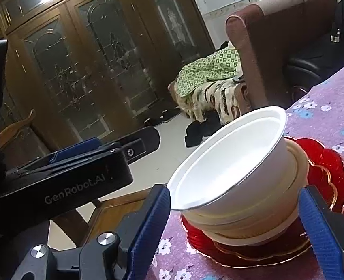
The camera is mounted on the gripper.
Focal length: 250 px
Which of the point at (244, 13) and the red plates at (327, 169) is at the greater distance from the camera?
The point at (244, 13).

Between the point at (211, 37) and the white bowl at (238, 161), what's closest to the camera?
The white bowl at (238, 161).

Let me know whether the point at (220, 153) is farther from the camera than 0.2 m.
Yes.

